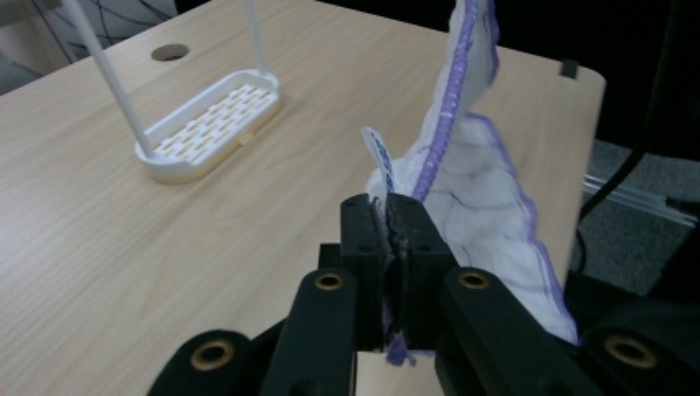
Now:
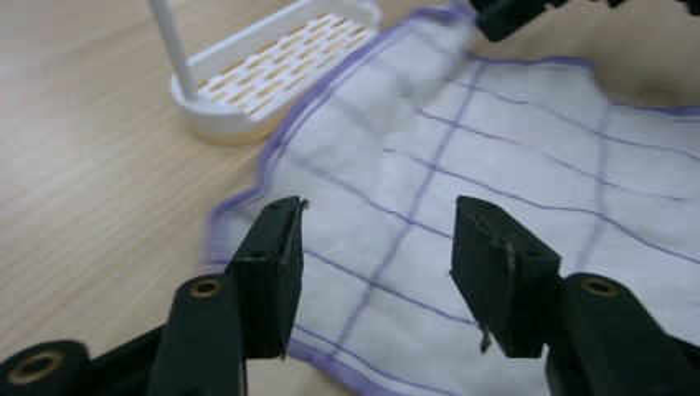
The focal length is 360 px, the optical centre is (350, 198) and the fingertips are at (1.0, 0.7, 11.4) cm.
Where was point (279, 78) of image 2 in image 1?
[211, 134]
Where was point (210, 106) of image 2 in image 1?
[164, 159]
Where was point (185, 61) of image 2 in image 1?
[143, 132]
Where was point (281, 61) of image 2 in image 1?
[211, 123]
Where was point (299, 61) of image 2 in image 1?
[224, 121]
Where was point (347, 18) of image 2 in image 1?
[257, 87]
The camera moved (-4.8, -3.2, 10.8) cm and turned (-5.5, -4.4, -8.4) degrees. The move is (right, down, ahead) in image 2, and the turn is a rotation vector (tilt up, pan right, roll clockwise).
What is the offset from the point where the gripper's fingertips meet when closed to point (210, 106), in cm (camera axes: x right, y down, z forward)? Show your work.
Match in image 1: (164, 159)
Lens distortion: small
Corrected for the turn = (164, 159) rotated by (5.5, 4.4, 8.4) degrees = (205, 101)
Disparity in x = 205 - 210 = -5 px, too small to triangulate
Depth by eye ≈ 19.7 cm
Right of the camera = (x - centre x) * depth / focal length = (210 - 350) * 19.7 / 360 = -7.7 cm
Down from the camera = (y - centre y) * depth / focal length = (106 - 198) * 19.7 / 360 = -5.0 cm
From the fingertips = (right, down, depth) - fingertips = (-7.7, -5.0, 19.7) - (1.0, 0.7, 11.4) = (-8.7, -5.7, 8.3) cm
Between the fingers? no
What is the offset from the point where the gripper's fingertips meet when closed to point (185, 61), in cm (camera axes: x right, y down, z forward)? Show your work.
Match in image 1: (143, 132)
Lens distortion: small, but the parallax is too slight for a reliable depth
Depth by eye ≈ 18.3 cm
Right of the camera = (x - centre x) * depth / focal length = (185 - 350) * 18.3 / 360 = -8.4 cm
Down from the camera = (y - centre y) * depth / focal length = (61 - 198) * 18.3 / 360 = -7.0 cm
From the fingertips = (right, down, depth) - fingertips = (-8.4, -7.0, 18.3) - (1.0, 0.7, 11.4) = (-9.4, -7.7, 6.9) cm
Between the fingers? no
